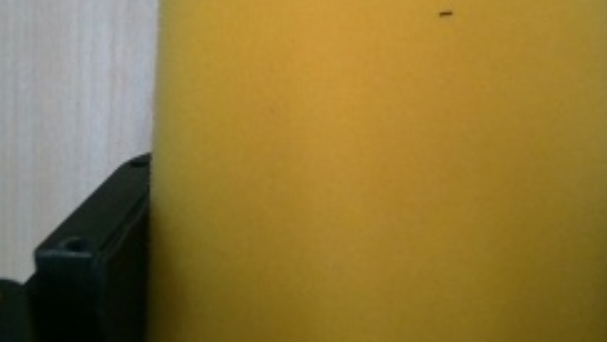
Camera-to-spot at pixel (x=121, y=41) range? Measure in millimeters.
Somewhere near 151 mm.
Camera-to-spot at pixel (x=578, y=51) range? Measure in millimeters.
Somewhere near 72 mm.
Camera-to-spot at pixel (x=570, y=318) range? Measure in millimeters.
Somewhere near 71 mm.
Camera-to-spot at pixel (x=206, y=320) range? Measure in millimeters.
Somewhere near 73 mm.
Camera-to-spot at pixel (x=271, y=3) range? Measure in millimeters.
Somewhere near 74 mm.
